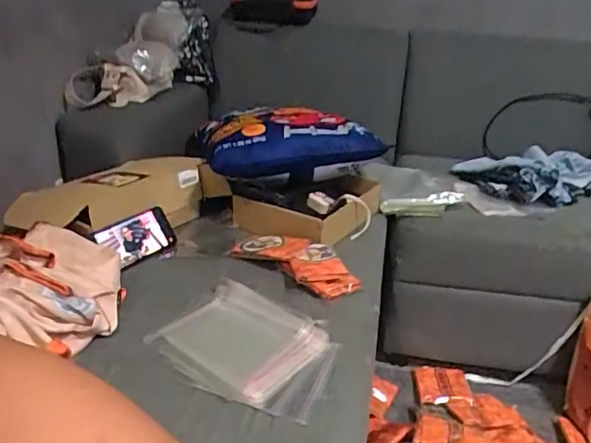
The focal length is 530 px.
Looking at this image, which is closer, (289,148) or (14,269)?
(14,269)

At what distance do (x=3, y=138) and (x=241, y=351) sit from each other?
760mm

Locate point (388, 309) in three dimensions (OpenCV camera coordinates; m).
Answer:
(0.224, 0.211, 1.268)

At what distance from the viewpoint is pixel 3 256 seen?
0.741m

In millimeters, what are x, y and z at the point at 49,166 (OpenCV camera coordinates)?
(-539, -122, 1157)

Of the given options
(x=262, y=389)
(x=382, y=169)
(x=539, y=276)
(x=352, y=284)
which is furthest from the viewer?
(x=382, y=169)

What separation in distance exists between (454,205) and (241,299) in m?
0.607

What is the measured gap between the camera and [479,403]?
116.4 centimetres

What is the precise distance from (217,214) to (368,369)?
1.612 feet

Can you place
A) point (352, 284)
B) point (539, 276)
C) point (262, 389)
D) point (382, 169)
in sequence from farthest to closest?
point (382, 169) > point (539, 276) > point (352, 284) > point (262, 389)

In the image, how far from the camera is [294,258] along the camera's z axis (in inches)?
35.34

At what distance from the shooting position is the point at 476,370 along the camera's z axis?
1.294 meters

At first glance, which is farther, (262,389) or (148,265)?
(148,265)

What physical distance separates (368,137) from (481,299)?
0.458 meters

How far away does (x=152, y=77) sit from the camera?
1.211 metres

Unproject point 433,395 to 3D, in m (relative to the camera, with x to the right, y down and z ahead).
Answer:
(0.312, 0.393, 1.193)

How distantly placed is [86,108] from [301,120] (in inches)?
20.14

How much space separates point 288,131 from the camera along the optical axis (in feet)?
3.340

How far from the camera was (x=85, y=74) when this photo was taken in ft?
4.028

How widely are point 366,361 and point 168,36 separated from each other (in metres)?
1.041

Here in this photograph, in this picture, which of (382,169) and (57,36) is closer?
(57,36)

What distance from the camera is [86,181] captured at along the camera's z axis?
1.018 metres

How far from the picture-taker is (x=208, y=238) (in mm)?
1053
